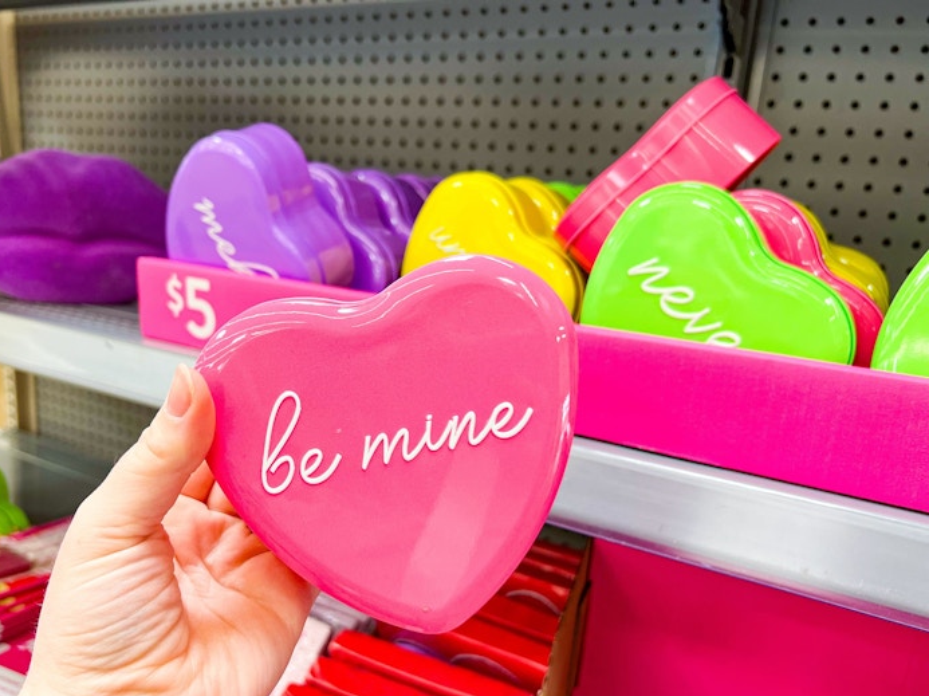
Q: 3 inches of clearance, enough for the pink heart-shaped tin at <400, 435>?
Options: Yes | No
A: No
